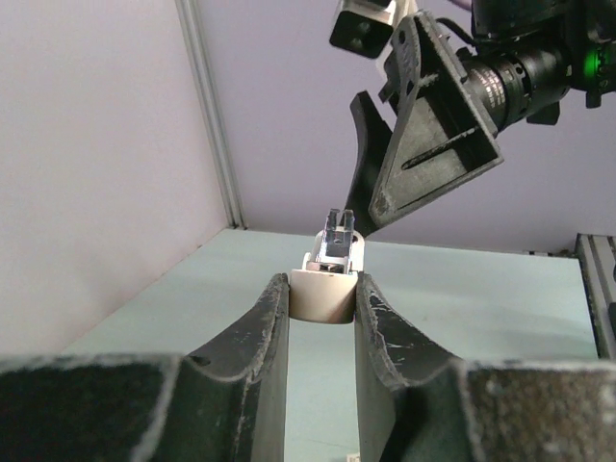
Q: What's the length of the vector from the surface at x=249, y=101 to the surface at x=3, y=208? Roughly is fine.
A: approx. 0.48 m
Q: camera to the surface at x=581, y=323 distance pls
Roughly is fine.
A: approx. 0.52 m
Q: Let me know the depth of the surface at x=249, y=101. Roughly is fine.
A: approx. 0.86 m
